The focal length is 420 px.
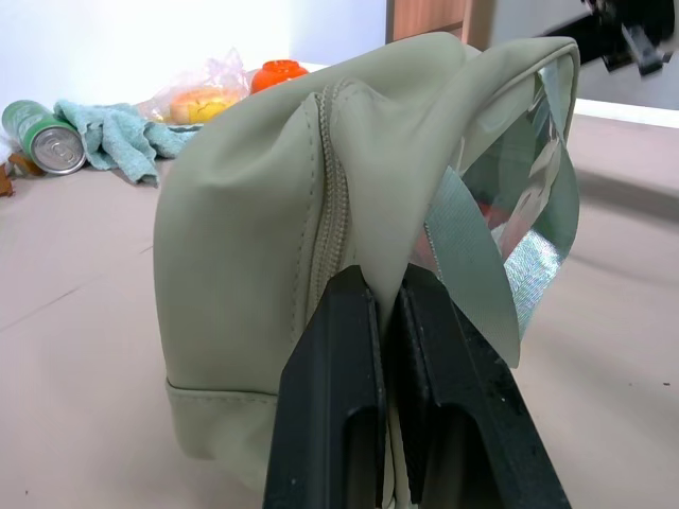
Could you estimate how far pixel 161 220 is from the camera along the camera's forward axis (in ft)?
0.368

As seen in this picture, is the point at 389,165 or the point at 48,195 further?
the point at 48,195

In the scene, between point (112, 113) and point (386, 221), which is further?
point (112, 113)

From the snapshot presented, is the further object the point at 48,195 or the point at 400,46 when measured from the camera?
the point at 48,195

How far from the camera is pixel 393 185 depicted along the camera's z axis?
8.5 centimetres

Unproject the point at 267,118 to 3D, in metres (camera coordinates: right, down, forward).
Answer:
(-0.019, -0.036, 0.111)

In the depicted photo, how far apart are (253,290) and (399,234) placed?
49 millimetres

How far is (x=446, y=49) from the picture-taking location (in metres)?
0.134

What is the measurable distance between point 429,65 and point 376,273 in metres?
0.079

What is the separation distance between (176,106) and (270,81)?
15.1 centimetres

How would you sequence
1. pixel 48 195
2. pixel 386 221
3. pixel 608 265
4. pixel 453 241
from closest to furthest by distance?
pixel 386 221 < pixel 453 241 < pixel 608 265 < pixel 48 195

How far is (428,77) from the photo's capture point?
4.81 inches

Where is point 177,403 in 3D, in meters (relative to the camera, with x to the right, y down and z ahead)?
(-0.051, 0.047, 0.131)

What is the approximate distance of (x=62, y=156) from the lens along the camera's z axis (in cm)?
44.7

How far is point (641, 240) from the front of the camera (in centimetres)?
31.7

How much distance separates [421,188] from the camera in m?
0.084

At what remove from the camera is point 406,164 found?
0.086 metres

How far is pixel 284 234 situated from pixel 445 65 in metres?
0.075

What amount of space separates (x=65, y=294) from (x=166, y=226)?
0.223 metres

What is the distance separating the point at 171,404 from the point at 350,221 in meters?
0.087

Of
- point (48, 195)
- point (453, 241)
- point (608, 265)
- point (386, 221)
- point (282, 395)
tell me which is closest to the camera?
point (282, 395)

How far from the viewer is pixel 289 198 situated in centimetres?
10.3

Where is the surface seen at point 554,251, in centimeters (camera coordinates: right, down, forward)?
(9.8, -0.1, 18.9)
